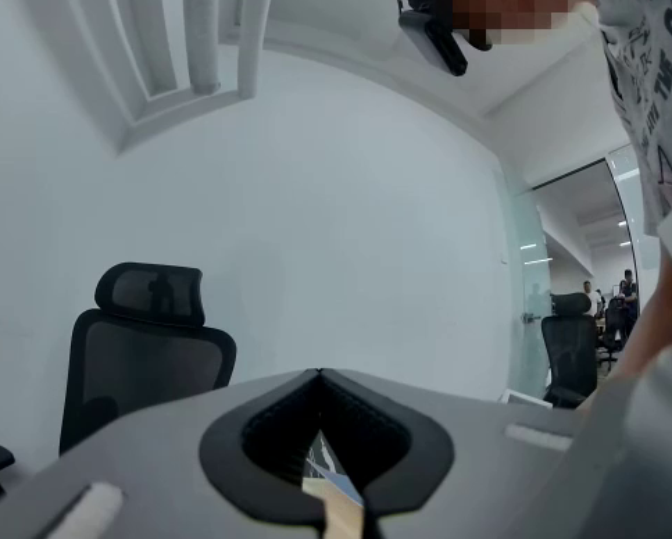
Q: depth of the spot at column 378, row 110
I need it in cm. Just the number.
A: 113
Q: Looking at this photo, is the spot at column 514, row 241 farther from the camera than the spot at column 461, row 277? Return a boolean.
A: True
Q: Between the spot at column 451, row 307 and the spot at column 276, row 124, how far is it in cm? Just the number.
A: 131
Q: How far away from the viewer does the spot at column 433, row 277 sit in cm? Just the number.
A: 106
